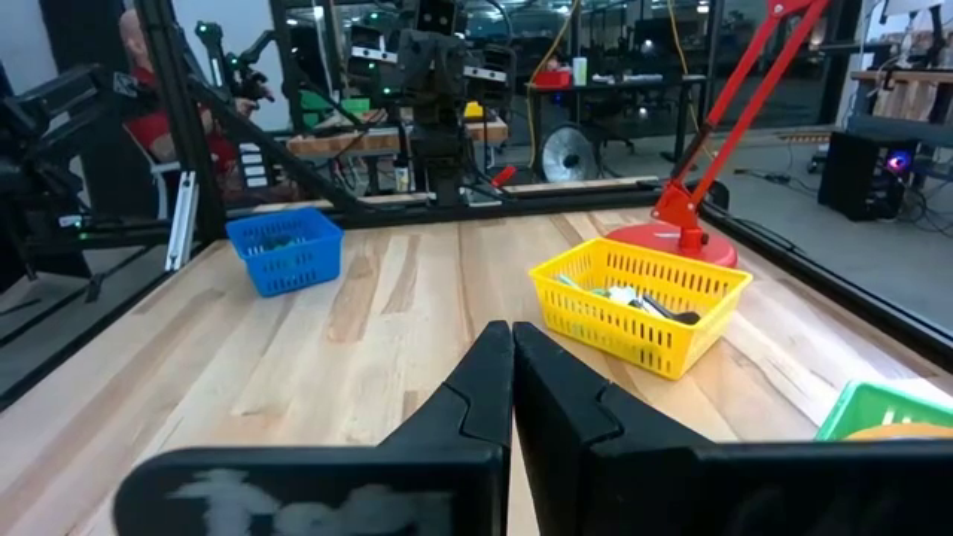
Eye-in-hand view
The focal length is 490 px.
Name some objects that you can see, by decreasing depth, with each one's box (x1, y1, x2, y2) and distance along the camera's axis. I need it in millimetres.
- silver fan: [542, 125, 599, 183], 3479 mm
- black computer case: [817, 133, 917, 220], 3035 mm
- blue plastic basket: [226, 208, 342, 296], 545 mm
- red desk lamp: [608, 0, 829, 267], 528 mm
- yellow plastic basket: [530, 238, 752, 380], 354 mm
- green plastic basket: [816, 383, 953, 441], 255 mm

